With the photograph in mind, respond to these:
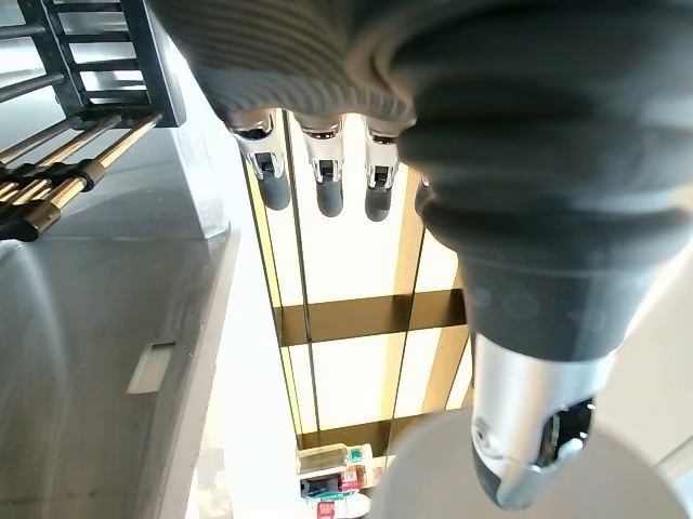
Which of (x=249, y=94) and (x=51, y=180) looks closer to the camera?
(x=249, y=94)

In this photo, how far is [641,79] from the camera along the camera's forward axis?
0.139 ft

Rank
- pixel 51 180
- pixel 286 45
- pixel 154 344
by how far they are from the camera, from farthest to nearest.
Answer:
pixel 154 344 > pixel 51 180 > pixel 286 45

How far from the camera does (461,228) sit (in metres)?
0.06

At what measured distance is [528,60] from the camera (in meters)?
0.04

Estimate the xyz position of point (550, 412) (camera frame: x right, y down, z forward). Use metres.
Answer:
(0.041, 0.028, 0.071)

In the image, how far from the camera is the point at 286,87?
0.08m

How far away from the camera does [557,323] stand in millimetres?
61

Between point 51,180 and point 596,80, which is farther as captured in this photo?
point 51,180

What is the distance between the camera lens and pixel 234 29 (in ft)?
0.22

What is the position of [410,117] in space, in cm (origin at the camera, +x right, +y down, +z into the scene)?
(1.6, -4.5, 9.4)

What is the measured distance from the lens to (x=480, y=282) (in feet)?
0.21

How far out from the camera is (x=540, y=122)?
0.05 m

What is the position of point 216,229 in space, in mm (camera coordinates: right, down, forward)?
(-180, -64, 444)

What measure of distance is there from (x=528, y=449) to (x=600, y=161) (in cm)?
6.3

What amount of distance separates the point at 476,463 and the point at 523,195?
0.07 meters

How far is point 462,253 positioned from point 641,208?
0.03 meters

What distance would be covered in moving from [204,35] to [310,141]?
0.08 meters

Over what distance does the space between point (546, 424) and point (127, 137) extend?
1.011 feet

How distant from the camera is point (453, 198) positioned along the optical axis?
6.2 centimetres

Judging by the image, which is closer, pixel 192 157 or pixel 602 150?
pixel 602 150

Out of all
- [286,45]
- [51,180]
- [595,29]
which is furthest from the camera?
[51,180]
